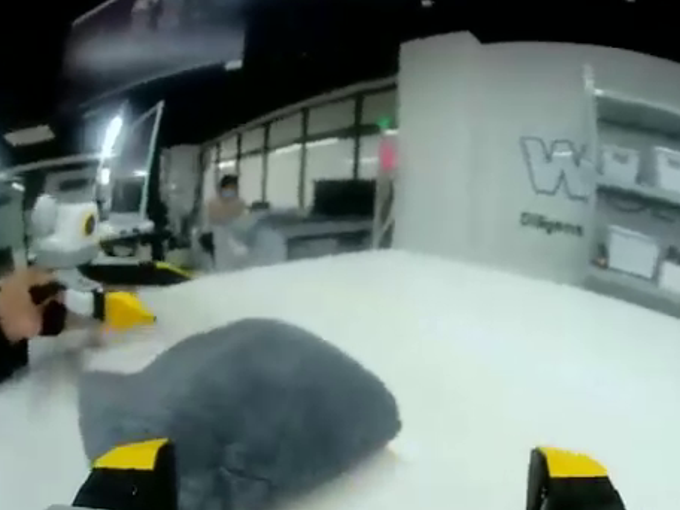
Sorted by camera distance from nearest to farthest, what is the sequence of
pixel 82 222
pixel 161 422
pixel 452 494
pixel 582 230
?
pixel 161 422, pixel 452 494, pixel 82 222, pixel 582 230

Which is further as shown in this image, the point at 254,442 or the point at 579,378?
the point at 579,378

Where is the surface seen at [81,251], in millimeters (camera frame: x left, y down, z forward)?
(302, -19, 279)

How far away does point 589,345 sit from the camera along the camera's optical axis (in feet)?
1.21

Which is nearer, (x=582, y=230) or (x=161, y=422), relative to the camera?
(x=161, y=422)

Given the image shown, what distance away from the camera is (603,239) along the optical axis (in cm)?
169.7

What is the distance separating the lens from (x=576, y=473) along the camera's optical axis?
57 millimetres

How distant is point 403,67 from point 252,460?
3742 millimetres

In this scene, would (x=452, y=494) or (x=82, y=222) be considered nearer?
(x=452, y=494)

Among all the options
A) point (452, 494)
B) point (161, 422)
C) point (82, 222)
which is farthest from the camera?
point (82, 222)

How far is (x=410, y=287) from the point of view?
657mm

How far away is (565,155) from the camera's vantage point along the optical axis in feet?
6.61

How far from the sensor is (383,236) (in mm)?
3153

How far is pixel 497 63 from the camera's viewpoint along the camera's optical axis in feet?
7.71

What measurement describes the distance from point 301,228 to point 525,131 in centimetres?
208.7

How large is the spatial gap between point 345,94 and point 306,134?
88.3 centimetres

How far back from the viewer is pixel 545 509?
0.05 metres

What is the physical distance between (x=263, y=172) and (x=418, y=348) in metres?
5.24

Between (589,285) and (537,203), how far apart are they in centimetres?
79.6

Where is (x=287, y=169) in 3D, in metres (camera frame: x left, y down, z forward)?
(0.825, -1.371, 4.820)

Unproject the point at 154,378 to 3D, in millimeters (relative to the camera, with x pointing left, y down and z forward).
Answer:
(120, 74, 165)

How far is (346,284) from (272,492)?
21.16 inches

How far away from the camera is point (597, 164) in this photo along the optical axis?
1509 millimetres
